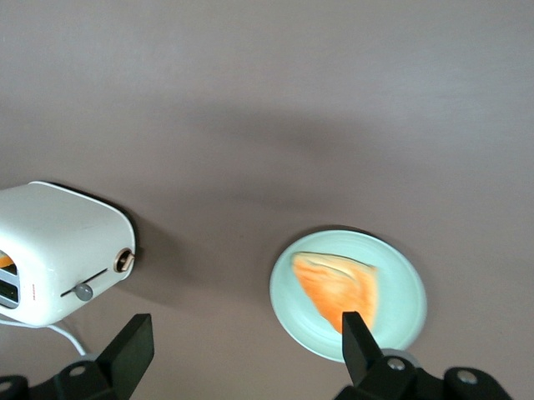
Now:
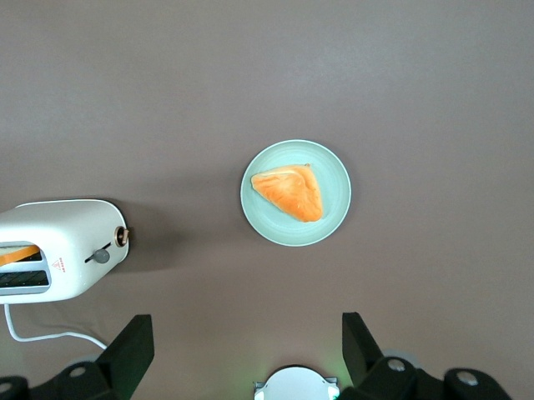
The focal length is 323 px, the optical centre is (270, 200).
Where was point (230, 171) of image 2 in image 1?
[272, 234]
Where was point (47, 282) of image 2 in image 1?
[16, 300]
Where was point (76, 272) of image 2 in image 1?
[48, 304]
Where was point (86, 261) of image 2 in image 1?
[63, 295]
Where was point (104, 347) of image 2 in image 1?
[82, 349]
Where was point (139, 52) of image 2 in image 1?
[209, 51]
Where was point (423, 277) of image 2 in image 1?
out of view
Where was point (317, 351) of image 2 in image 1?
out of view
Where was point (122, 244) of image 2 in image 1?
[121, 270]
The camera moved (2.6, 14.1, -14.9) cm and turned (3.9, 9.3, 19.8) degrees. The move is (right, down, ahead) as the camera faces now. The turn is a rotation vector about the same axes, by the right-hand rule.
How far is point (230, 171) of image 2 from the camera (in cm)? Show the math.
Match in image 1: (272, 234)
Lens distortion: small
With the camera's turn undone = (272, 234) rotated by (-3.9, -9.3, -19.8) degrees = (235, 263)
Shift in y = 263 - 171 = 92 px
Pixels from centre = 263 - 200 = 63 px
Depth = (focal length * move down - pixels from centre * move ahead) / shift = (323 * 14.1 - 63 * (-14.9)) / 92 = (4554.3 - (-938.7)) / 92 = 5493 / 92 = 59.7 cm
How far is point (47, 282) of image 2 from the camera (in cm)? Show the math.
Match in image 1: (16, 300)
Lens distortion: small
With the camera's turn undone = (16, 300) rotated by (-3.9, -9.3, -19.8) degrees = (-27, 448)
Shift in y = 448 - 282 = 166 px
Pixels from centre = 448 - 200 = 248 px
Depth = (focal length * move down - pixels from centre * move ahead) / shift = (323 * 14.1 - 248 * (-14.9)) / 166 = (4554.3 - (-3695.2)) / 166 = 8249.5 / 166 = 49.7 cm
